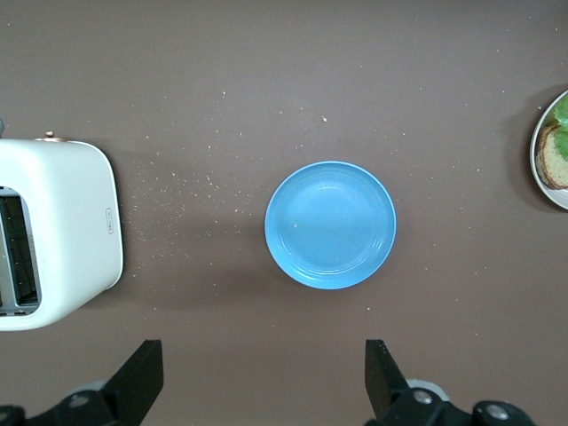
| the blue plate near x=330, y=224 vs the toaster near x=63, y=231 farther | The blue plate |
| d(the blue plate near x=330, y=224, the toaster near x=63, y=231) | 35.6 centimetres |
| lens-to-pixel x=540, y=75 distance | 50.6 centimetres |
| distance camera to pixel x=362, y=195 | 52.4 centimetres |
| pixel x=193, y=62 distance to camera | 50.2 centimetres |
